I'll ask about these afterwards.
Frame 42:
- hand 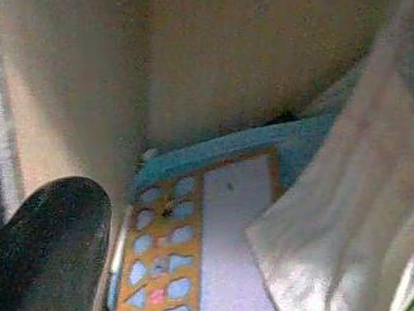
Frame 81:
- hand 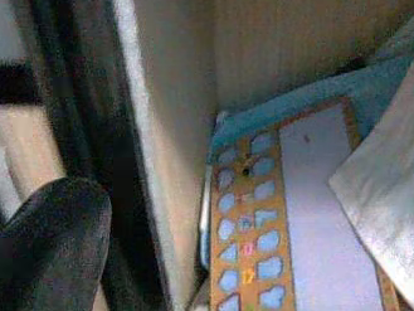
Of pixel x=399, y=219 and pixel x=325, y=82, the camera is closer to pixel x=399, y=219.
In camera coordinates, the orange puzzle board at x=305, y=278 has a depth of 529 millimetres.
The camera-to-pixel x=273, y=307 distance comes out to 529 millimetres.
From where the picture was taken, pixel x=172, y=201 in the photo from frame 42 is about 654 millimetres away.
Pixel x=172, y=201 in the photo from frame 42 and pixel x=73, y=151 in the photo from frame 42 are 206 millimetres apart.
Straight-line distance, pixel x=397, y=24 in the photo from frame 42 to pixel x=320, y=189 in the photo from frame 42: 179 millimetres.
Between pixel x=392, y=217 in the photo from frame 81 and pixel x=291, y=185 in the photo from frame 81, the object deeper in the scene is pixel x=291, y=185 in the photo from frame 81.
